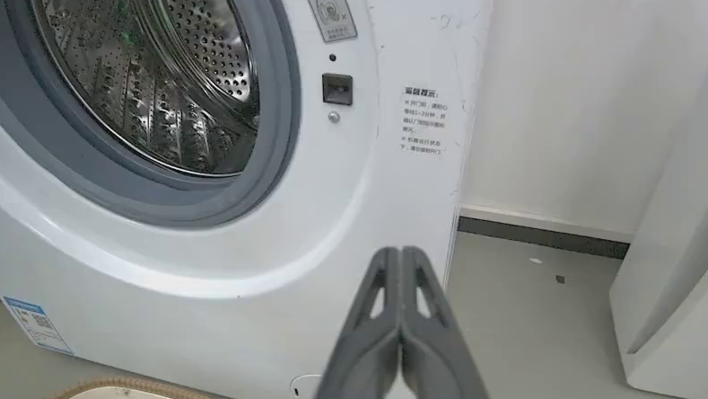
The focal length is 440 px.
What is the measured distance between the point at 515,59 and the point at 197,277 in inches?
24.05

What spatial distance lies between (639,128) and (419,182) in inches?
24.38

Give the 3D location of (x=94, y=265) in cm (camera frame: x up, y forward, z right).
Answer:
(-7.6, 52.4, -29.7)

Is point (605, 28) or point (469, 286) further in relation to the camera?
point (469, 286)

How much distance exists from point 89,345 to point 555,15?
0.87 m

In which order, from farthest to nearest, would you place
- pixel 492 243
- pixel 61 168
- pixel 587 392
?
pixel 492 243
pixel 587 392
pixel 61 168

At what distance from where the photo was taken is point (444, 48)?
279 mm

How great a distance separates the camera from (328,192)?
389 millimetres

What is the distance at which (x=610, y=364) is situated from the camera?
0.66 metres

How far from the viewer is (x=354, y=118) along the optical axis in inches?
13.48

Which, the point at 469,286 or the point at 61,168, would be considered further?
the point at 469,286

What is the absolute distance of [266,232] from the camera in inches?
17.27

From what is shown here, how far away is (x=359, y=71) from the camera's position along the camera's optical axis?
0.32 m

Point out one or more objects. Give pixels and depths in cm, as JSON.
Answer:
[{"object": "white wall", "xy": [581, 50], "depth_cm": 71.5}, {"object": "grey floor", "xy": [537, 383], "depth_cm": 64.4}, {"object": "dark skirting strip", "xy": [537, 235], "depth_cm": 91.1}]

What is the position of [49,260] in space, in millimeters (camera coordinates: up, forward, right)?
(-72, 541, -359)

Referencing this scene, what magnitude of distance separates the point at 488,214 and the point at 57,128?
748 millimetres

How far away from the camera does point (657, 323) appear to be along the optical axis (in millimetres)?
571

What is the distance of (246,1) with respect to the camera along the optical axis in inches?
12.52
